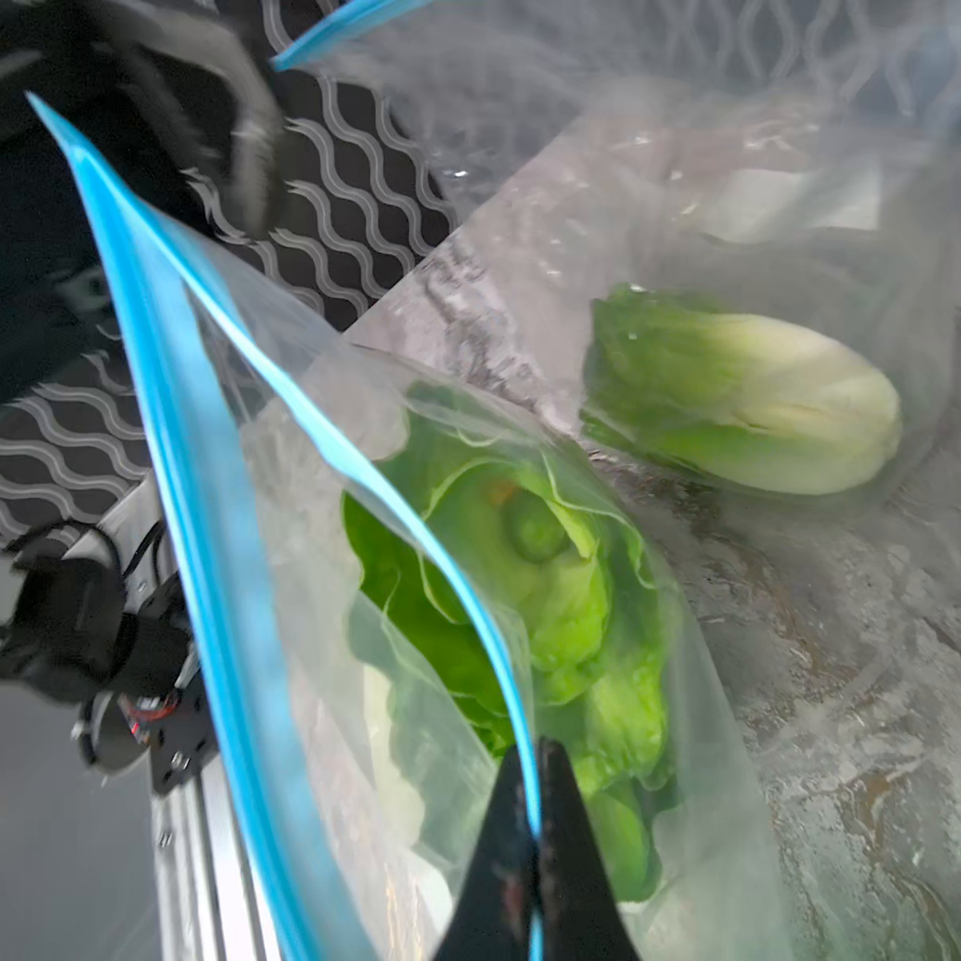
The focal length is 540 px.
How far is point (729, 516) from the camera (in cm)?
35.4
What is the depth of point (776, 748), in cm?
28.6
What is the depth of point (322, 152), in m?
0.598
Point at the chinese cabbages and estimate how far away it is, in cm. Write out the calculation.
Position in the image: (750, 399)
Endpoints: (586, 360), (900, 437)
Apparent span = √((900 - 586)² + (437 - 360)²) = 323 px
True span ≈ 17.9 cm
Depth = focal length × true span / apparent span = 540 × 17.9 / 323 = 29.9 cm
